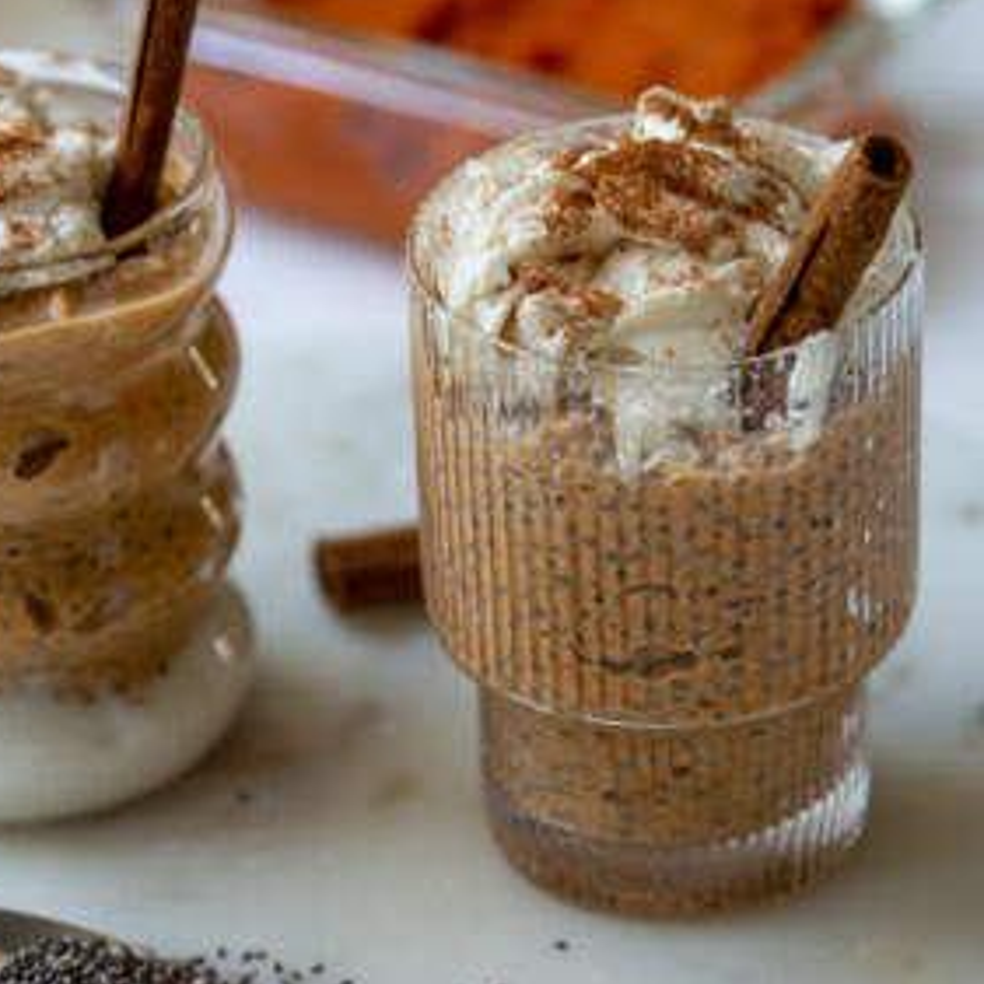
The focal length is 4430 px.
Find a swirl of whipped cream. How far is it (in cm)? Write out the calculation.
Pixel: (635, 236)
Opposite edges: (432, 264), (905, 215)
Span in the image = √((905 - 432)² + (264 - 215)²) = 476 px
True span ≈ 7.3 cm
Depth = focal length · true span / span in the image = 4430 · 7.3 / 476 = 67.9 cm
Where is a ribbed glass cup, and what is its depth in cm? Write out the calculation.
Pixel: (670, 590)
Opposite edges: (614, 120), (705, 905)
Span in the image = √((705 - 614)² + (905 - 120)²) = 790 px
True span ≈ 12.3 cm
Depth = focal length · true span / span in the image = 4430 · 12.3 / 790 = 69.0 cm
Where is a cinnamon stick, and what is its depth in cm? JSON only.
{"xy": [155, 75], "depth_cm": 72.1}
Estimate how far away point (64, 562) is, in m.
0.737
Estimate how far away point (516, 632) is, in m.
0.701
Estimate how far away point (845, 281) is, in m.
0.660
